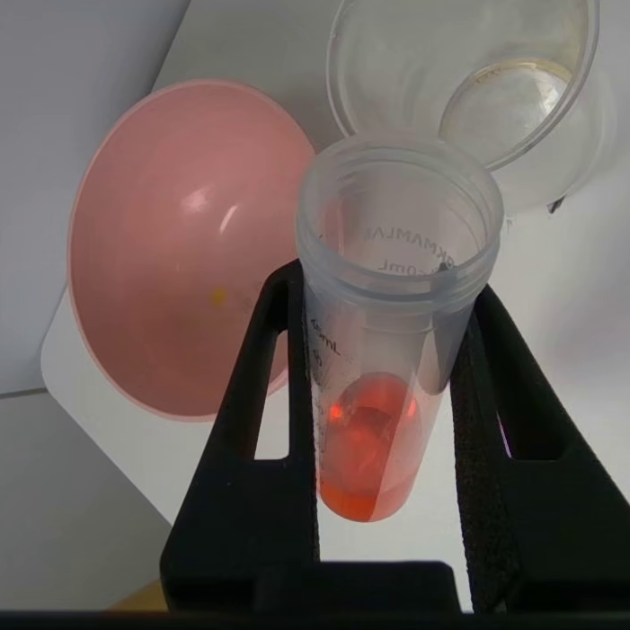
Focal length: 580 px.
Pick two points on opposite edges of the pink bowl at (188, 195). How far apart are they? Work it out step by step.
Actual size ≈ 14.9 cm
Edge pixels: (108, 375), (254, 90)
Size in pixels = √((254 − 108)² + (375 − 90)²) = 320 px
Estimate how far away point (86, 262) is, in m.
0.294
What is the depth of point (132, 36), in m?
0.335
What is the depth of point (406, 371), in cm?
10.7
